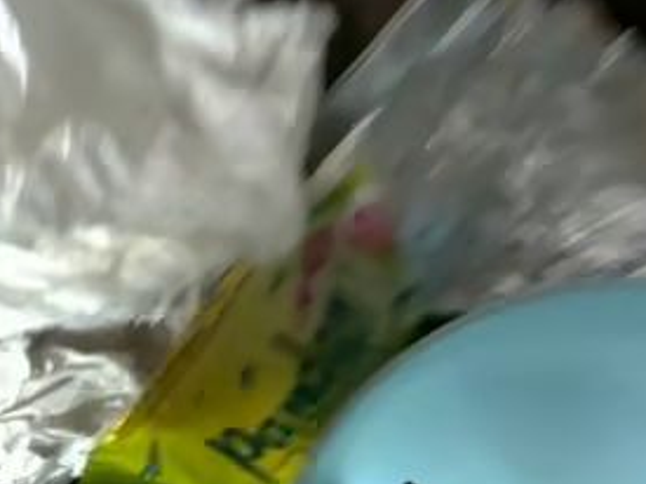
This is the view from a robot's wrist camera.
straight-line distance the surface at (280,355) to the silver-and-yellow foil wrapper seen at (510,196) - 58 mm.
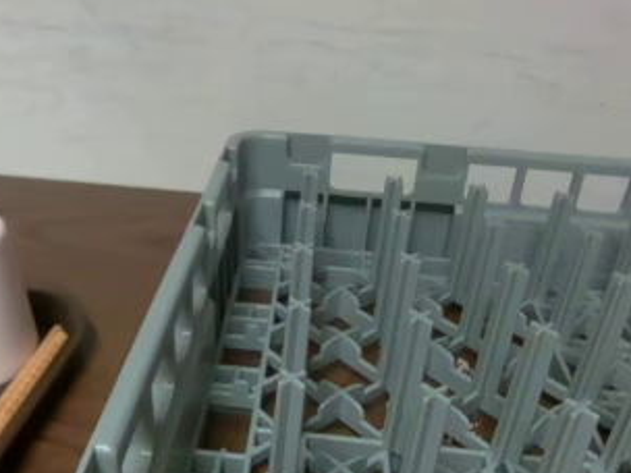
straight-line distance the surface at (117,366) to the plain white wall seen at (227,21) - 307 mm.
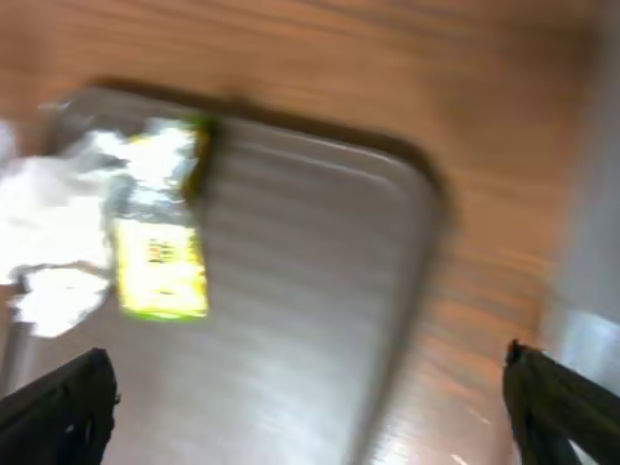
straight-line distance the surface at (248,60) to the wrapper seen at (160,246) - 138 mm.
